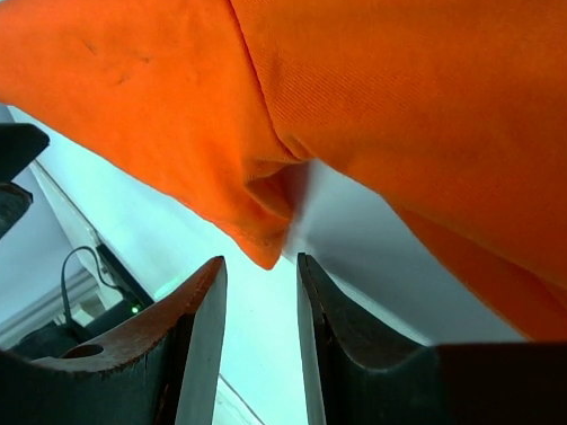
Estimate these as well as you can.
Operator: How far away from the viewer does the surface at (407, 185) sit in cm? Roughly is fine.
Robot: Maybe 8 centimetres.
Operator: How far away from the viewer does the surface at (240, 235) sit in cm? Roughly is fine.
Robot: Maybe 15 centimetres.
Operator: How far away from the viewer does the surface at (182, 290) sit in cm? Roughly is fine.
Robot: Maybe 11 centimetres.
Operator: How far away from the viewer does the surface at (476, 362) sit in cm? Roughly is fine.
Robot: Maybe 3 centimetres.
Operator: How far away from the viewer does the surface at (317, 239) sit in cm? Roughly is fine.
Robot: Maybe 14 centimetres.
Operator: How far away from the viewer does the surface at (415, 187) sit in cm? Roughly is fine.
Robot: Maybe 8 centimetres.
Operator: Checking: how far is the surface at (375, 285) from my camera right now in cm? Roughly is fine.
Robot: It's about 13 centimetres away.
